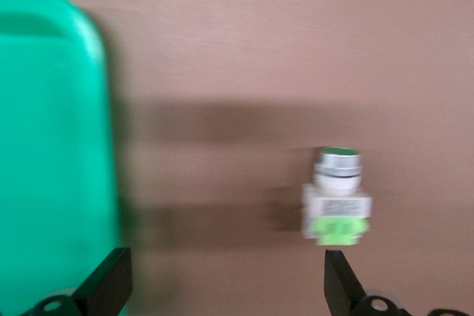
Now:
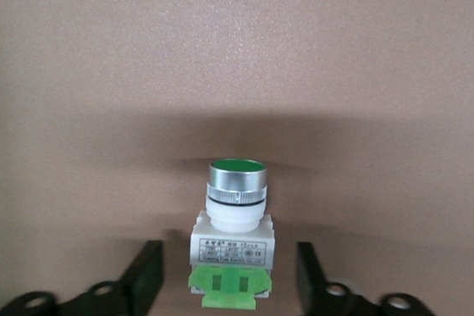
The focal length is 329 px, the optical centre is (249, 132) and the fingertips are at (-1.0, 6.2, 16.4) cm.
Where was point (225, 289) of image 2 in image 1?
[337, 232]
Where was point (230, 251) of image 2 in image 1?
[340, 207]
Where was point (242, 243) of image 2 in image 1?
[347, 202]
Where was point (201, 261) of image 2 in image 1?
[322, 215]
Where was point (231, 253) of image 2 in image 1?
[340, 209]
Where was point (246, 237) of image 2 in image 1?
[350, 198]
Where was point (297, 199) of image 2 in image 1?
[374, 172]
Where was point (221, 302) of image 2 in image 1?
[334, 241]
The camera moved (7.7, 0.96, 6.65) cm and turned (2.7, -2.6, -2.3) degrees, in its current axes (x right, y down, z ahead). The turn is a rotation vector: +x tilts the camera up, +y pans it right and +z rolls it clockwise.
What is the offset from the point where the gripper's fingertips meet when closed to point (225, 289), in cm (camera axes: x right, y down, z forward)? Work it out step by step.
Match in image 1: (337, 232)
Lens distortion: small
Without the rotation = (337, 232) rotated by (-2.7, 2.6, 2.3) degrees = (350, 255)
Disparity in x = 350 - 225 = 125 px
Pixels from centre = 350 - 249 = 101 px
Depth = (focal length · move right - pixels from centre · move ahead) / disparity = (329 · 7.7 - 101 · 6.65) / 125 = (2533.3 - 671.65) / 125 = 1861.65 / 125 = 14.9 cm
Right of the camera = (x - centre x) · depth / focal length = (225 - 249) · 14.9 / 329 = -1.1 cm
Down from the camera = (y - centre y) · depth / focal length = (289 - 132) · 14.9 / 329 = 7.1 cm
Offset = (right, down, depth) - fingertips = (-1.1, 7.1, 14.9) - (-1.0, 6.2, 16.4) = (-0.1, 0.9, -1.5) cm
Would closing now pinch that exact spot? yes
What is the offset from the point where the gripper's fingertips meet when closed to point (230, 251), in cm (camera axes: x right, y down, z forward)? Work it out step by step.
Match in image 1: (340, 207)
Lens distortion: small
Without the rotation = (340, 207) rotated by (-2.7, 2.6, 2.3) degrees = (354, 229)
Disparity in x = 354 - 230 = 124 px
Pixels from centre = 354 - 249 = 105 px
Depth = (focal length · move right - pixels from centre · move ahead) / disparity = (329 · 7.7 - 105 · 6.65) / 124 = (2533.3 - 698.25) / 124 = 1835.05 / 124 = 14.8 cm
Right of the camera = (x - centre x) · depth / focal length = (230 - 249) · 14.8 / 329 = -0.9 cm
Down from the camera = (y - centre y) · depth / focal length = (251 - 132) · 14.8 / 329 = 5.4 cm
Offset = (right, down, depth) - fingertips = (-0.9, 5.4, 14.8) - (-1.0, 6.2, 16.4) = (0.1, -0.8, -1.6) cm
Would closing now pinch that exact spot? maybe
